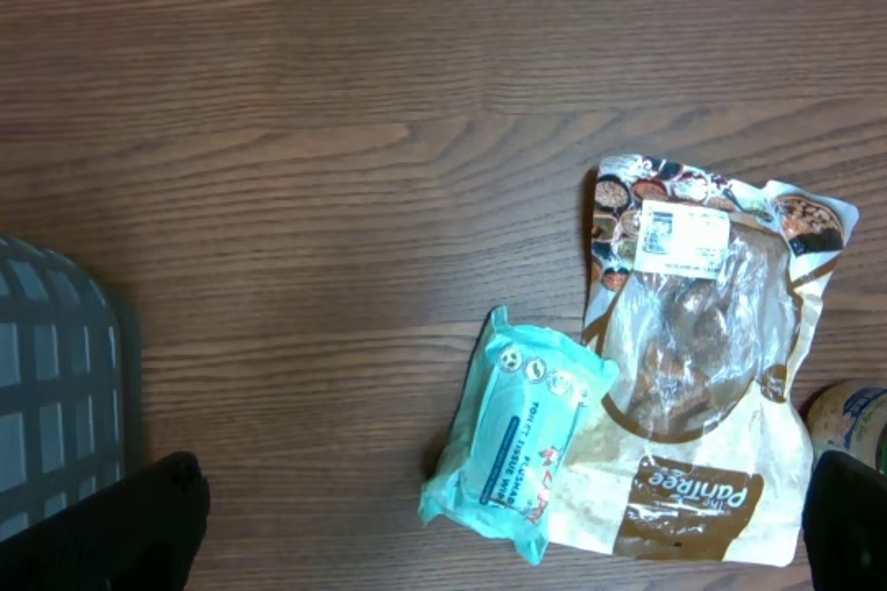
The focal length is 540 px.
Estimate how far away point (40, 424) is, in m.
0.207
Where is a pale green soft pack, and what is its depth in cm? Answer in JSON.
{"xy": [541, 380], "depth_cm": 29.2}
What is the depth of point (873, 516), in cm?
7.5
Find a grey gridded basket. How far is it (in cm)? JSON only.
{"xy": [40, 329], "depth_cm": 21.1}
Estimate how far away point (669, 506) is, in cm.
29.3
